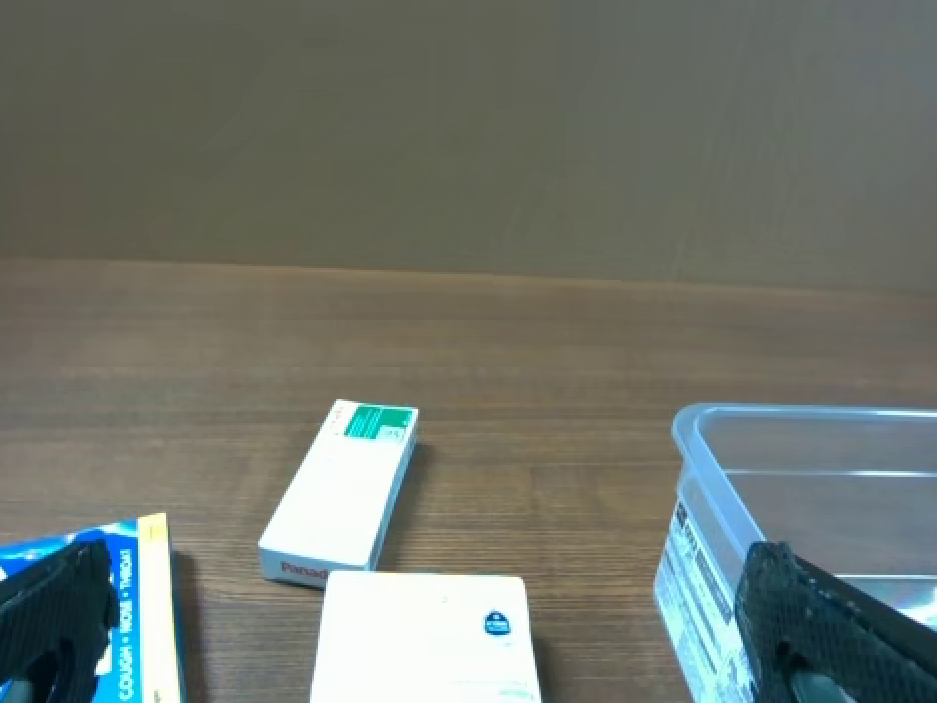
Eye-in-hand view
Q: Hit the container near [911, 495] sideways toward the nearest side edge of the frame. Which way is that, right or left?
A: right
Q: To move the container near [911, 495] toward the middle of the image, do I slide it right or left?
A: left
